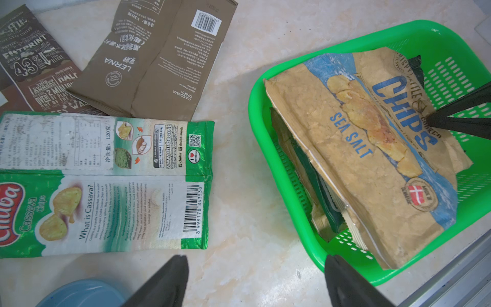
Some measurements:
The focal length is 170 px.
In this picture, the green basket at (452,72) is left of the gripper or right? Right.
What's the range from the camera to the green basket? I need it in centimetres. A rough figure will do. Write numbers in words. Twenty-eight centimetres.
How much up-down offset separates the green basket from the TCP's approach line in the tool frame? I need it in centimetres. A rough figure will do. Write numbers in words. Up eight centimetres.
